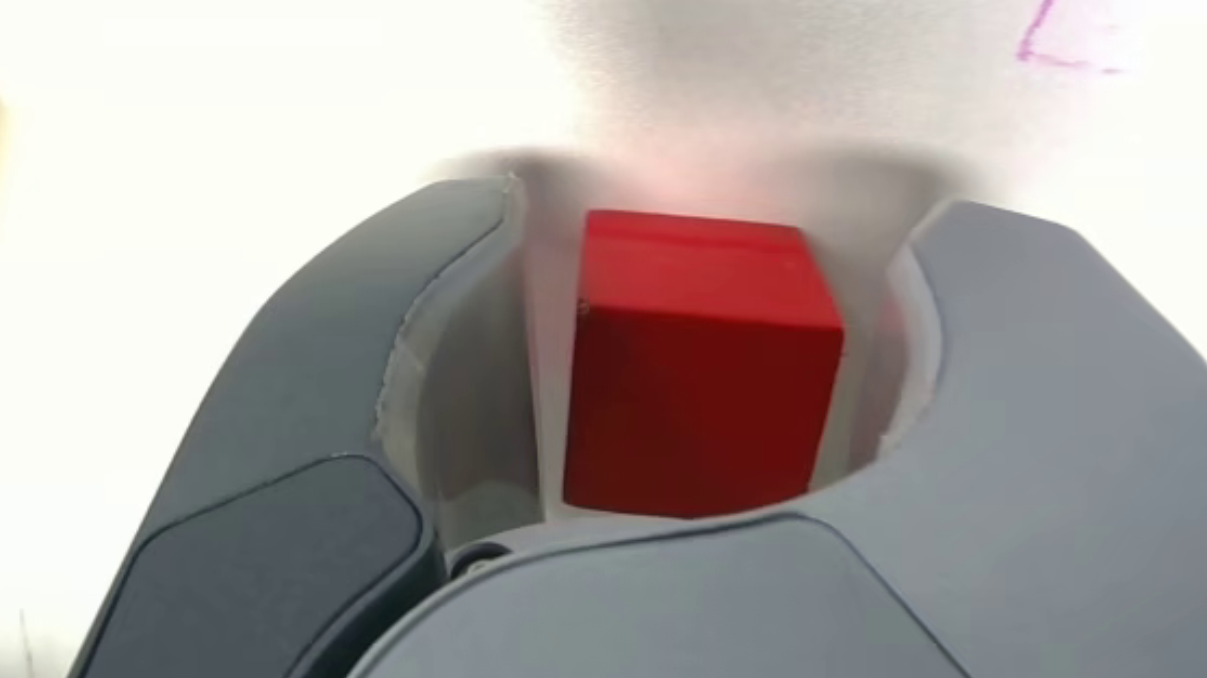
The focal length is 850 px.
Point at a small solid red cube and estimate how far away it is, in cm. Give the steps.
Position in the image: (709, 328)
Edges: (575, 358), (832, 379)
Size in pixels = √((832 − 575)² + (379 − 358)²) = 258 px
True size ≈ 3.9 cm
Depth = focal length × true size ÷ size in pixels = 850 × 3.9 ÷ 258 = 12.8 cm
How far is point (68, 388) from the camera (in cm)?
19.9
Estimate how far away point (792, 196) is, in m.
0.158
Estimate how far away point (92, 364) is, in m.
0.195
